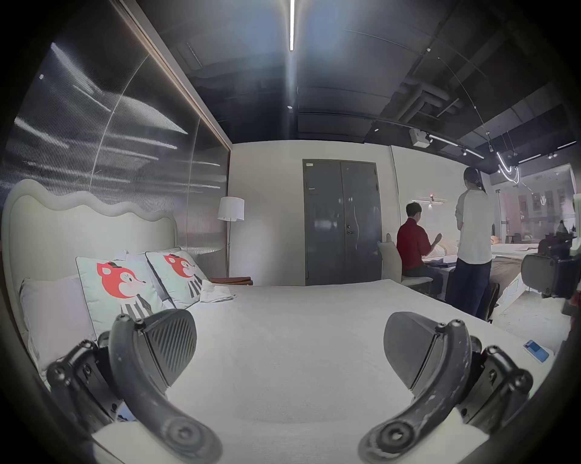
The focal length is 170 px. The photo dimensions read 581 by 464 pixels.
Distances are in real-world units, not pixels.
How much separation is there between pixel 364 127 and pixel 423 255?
2258 mm

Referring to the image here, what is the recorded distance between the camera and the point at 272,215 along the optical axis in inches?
113.85

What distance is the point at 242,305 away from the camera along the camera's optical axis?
89.7 cm

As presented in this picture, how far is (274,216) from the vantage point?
289.1 cm

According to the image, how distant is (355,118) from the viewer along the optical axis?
222.9 cm

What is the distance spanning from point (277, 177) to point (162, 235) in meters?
2.173

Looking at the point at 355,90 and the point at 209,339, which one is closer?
the point at 209,339

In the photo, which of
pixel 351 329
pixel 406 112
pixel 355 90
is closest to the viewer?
pixel 351 329

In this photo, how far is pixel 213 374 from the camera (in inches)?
13.54

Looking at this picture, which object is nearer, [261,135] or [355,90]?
[355,90]

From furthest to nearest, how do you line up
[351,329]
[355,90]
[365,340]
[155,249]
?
[355,90] → [155,249] → [351,329] → [365,340]

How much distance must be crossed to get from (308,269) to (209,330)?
237.0 centimetres

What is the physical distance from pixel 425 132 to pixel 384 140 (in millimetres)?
949

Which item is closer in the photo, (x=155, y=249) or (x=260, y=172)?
(x=155, y=249)

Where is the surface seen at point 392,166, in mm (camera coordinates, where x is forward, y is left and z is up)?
(2909, -2042, 1332)

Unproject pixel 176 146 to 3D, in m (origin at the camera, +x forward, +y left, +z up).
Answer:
(1.401, 1.189, 0.899)

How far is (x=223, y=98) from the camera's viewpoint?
2.467 m

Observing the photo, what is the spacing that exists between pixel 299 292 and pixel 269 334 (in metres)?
0.570

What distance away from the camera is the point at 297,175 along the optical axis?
292.4cm

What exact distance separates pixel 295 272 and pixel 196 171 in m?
2.158

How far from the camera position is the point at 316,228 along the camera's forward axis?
289.2 cm

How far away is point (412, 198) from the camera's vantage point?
285.2 cm

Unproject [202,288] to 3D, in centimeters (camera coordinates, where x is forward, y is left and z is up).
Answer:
(95.8, 55.4, -35.3)
